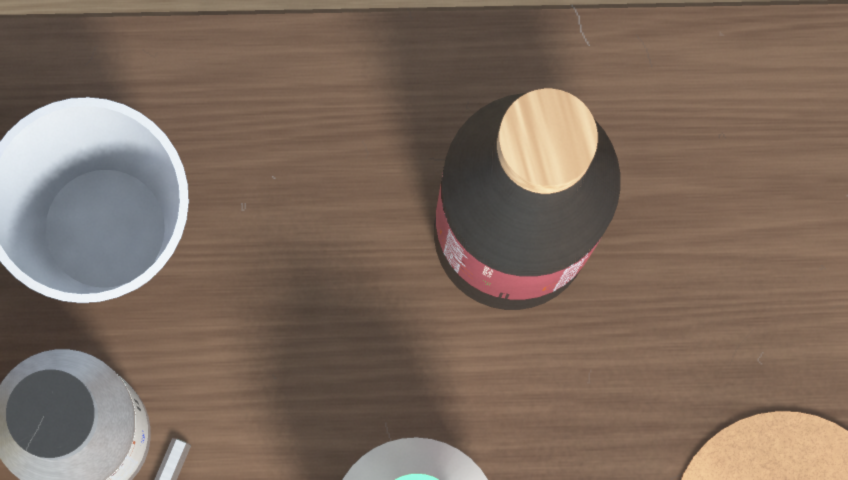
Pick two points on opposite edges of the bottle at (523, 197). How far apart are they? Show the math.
True size ≈ 5.9 cm
Edges: (448, 152), (598, 242)
Size in pixels = √((598 - 448)² + (242 - 152)²) = 175 px
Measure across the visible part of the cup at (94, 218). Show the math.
True size ≈ 7.2 cm
Edges: (94, 98), (94, 301)
Size in pixels = 301 - 98 = 203 px
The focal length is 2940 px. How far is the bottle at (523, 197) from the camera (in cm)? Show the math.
Distance = focal length × true size / size in pixels = 2940 × 5.9 / 175 = 99.1 cm
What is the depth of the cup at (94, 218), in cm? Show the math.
Distance = focal length × true size / size in pixels = 2940 × 7.2 / 203 = 104.3 cm
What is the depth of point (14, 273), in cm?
103.5
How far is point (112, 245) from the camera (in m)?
1.12
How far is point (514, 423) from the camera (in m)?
1.12
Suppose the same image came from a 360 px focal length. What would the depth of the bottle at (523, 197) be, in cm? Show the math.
Distance = focal length × true size / size in pixels = 360 × 5.9 / 175 = 12.1 cm
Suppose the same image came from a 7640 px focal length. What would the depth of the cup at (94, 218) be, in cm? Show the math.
Distance = focal length × true size / size in pixels = 7640 × 7.2 / 203 = 271.0 cm
